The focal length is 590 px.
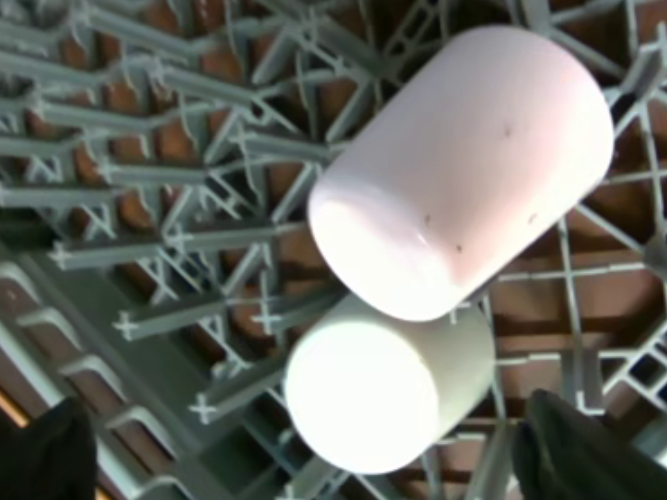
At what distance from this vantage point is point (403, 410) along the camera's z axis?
203 mm

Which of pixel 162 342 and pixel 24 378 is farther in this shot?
pixel 24 378

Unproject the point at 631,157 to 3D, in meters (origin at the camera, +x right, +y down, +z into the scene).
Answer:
(0.129, -0.040, 0.259)

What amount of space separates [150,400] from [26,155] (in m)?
0.18

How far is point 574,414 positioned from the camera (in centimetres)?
8.7

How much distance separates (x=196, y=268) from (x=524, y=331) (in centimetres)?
18.4

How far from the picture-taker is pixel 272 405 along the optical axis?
0.34 meters

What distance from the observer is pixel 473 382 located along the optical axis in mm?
235

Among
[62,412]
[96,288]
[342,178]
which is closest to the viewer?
[62,412]

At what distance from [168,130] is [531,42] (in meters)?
0.23

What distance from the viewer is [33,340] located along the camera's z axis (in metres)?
0.30

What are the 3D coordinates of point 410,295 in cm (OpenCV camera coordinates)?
(2.4, 1.4, 18.4)

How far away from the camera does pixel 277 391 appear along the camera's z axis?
0.33m

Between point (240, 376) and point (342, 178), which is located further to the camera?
point (240, 376)

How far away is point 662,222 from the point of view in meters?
0.25

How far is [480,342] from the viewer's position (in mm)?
242

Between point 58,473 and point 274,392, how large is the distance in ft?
0.83

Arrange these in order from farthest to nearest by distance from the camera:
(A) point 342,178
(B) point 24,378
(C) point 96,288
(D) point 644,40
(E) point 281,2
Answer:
(B) point 24,378
(C) point 96,288
(E) point 281,2
(D) point 644,40
(A) point 342,178

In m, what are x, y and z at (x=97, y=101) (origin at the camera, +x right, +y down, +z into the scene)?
(-0.152, -0.095, 0.362)

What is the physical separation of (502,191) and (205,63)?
0.732 ft

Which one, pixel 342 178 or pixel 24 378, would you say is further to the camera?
pixel 24 378

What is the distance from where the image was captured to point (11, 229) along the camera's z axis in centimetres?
35.5

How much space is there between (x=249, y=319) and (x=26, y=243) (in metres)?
0.15
